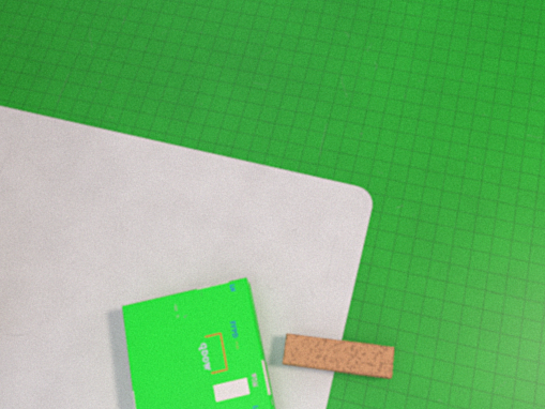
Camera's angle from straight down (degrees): 20°
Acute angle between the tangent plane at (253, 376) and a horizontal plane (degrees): 0°
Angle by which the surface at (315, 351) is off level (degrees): 0°
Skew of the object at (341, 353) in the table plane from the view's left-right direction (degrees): 8°
